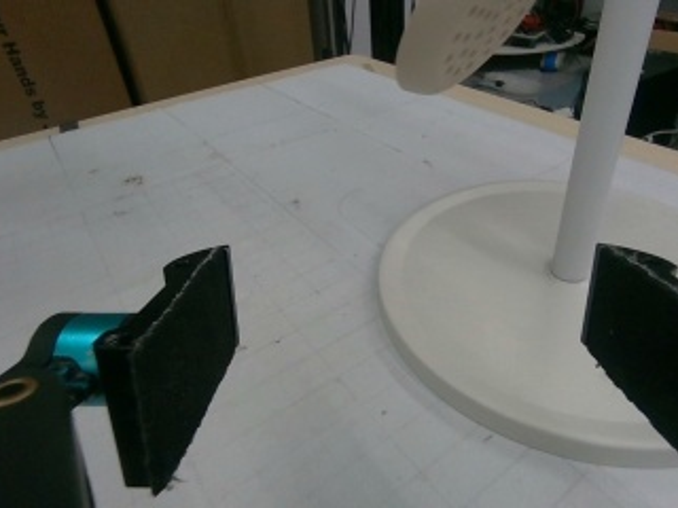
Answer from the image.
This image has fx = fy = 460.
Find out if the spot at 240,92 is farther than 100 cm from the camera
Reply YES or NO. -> NO
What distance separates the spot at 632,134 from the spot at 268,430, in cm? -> 170.8 cm
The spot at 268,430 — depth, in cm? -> 19.9 cm
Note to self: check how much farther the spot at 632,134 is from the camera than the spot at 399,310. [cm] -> 125.5 cm
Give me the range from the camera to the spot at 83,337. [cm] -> 7.8 cm
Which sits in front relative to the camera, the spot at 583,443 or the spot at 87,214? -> the spot at 583,443
